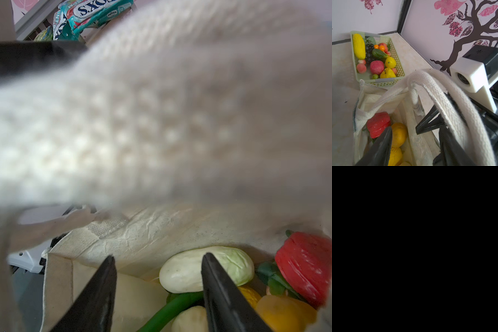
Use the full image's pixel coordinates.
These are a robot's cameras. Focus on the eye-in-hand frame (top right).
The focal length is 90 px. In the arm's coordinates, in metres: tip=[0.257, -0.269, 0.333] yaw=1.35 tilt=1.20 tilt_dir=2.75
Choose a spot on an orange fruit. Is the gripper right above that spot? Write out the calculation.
Orange fruit: at (399, 133)
Spot straight below the gripper: (377, 153)
Offset right in the image ≈ 0.040 m
Offset up in the image ≈ 0.040 m
Image right, in the arm's axes = (cos(yaw), sin(yaw)) = (cos(1.35), sin(1.35)) = (0.219, 0.976)
Image up, in the arm's axes = (-sin(yaw), cos(yaw)) = (-0.976, 0.219)
Move = offset right × image right + offset up × image up = 0.040 × (0.219, 0.976) + 0.040 × (-0.976, 0.219) = (-0.030, 0.048) m
Target = tip + move = (0.257, -0.269) + (-0.030, 0.048) = (0.227, -0.221) m
Distance to move = √((-0.030)² + 0.048²) = 0.057 m
Lined up (within 0.02 m)? 0.057 ≥ 0.02, so no
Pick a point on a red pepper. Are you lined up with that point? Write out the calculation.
Red pepper: at (378, 124)
Spot straight below the gripper: (377, 153)
Offset right in the image ≈ -0.022 m
Offset up in the image ≈ 0.067 m
Image right, in the arm's axes = (cos(yaw), sin(yaw)) = (cos(1.35), sin(1.35)) = (0.219, 0.976)
Image up, in the arm's axes = (-sin(yaw), cos(yaw)) = (-0.976, 0.219)
Move = offset right × image right + offset up × image up = -0.022 × (0.219, 0.976) + 0.067 × (-0.976, 0.219) = (-0.070, -0.007) m
Target = tip + move = (0.257, -0.269) + (-0.070, -0.007) = (0.187, -0.276) m
Distance to move = √((-0.070)² + (-0.007)²) = 0.070 m
Lined up (within 0.02 m)? 0.070 ≥ 0.02, so no
